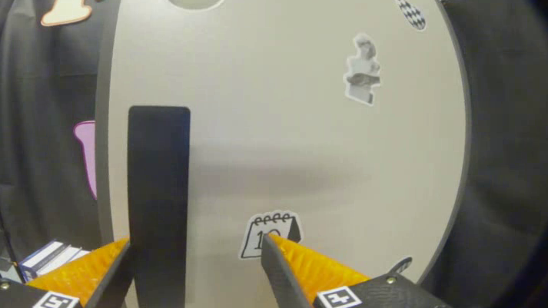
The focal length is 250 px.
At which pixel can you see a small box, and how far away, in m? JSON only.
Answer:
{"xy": [51, 256], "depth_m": 0.308}

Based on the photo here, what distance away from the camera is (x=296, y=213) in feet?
0.567

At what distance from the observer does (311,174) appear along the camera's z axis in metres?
0.173

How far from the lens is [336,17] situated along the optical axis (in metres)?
0.171

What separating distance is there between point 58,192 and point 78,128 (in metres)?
0.210

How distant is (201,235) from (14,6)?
3.148 ft

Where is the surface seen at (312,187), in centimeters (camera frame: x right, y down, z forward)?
(2.8, 2.7, 17.5)

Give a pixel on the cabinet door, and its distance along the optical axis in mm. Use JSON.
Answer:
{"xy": [318, 163], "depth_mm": 174}

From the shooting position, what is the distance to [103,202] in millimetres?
127

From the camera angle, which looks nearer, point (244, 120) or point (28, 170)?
point (244, 120)

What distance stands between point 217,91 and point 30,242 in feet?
2.572

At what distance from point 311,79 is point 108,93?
13.3 cm

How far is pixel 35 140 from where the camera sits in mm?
432

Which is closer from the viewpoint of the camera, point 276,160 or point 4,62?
point 276,160

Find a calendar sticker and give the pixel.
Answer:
(255, 238)

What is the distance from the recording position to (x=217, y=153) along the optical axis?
14.8cm

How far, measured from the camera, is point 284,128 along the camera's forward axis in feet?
0.532

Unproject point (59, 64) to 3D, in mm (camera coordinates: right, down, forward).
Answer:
(-538, -274, 437)

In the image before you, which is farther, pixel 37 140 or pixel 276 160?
pixel 37 140

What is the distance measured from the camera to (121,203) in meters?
0.131
